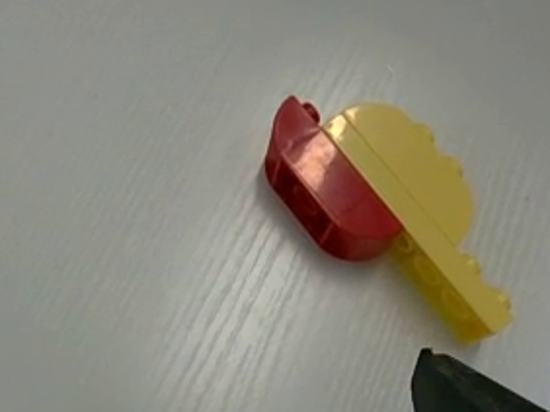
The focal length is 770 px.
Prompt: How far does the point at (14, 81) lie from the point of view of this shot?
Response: 307 mm

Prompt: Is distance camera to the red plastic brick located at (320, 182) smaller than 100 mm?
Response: no

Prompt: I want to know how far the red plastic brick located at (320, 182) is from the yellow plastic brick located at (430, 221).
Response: 40 mm

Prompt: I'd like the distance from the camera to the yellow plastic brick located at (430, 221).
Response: 269 mm

